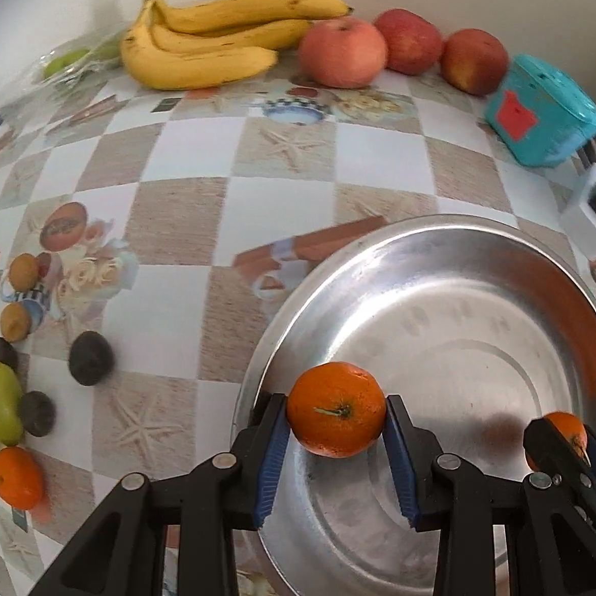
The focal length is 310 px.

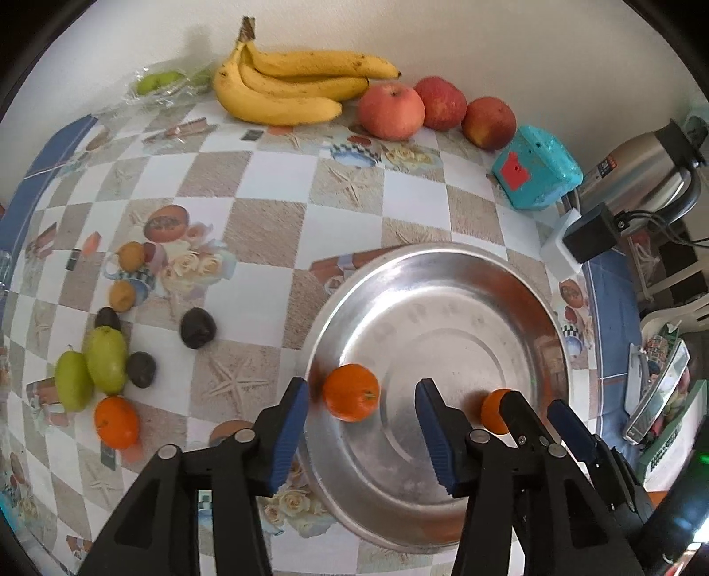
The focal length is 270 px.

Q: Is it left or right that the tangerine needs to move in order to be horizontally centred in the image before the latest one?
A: left
